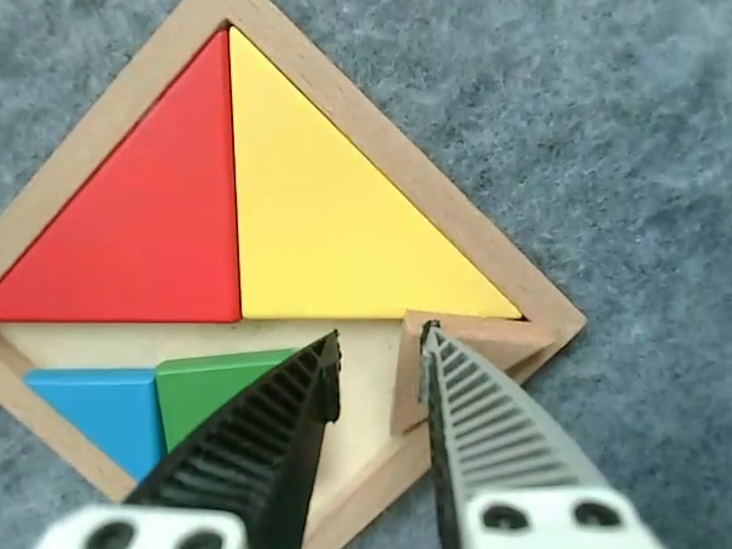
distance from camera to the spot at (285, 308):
131 mm
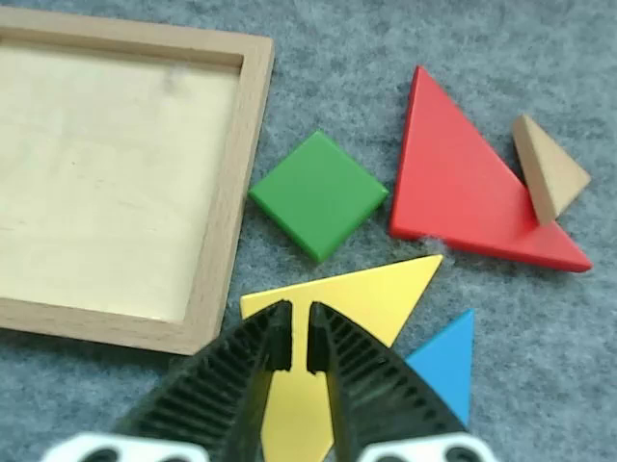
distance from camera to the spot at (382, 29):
178 mm
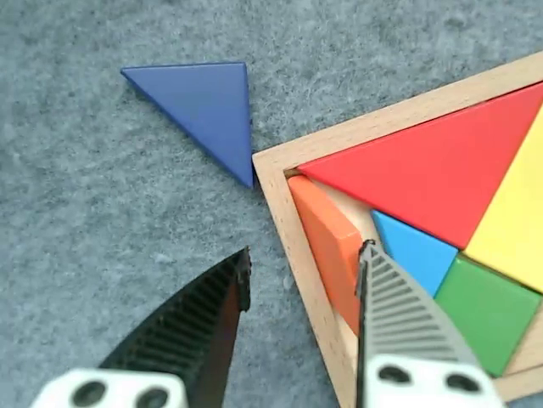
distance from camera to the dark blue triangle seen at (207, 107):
140 mm
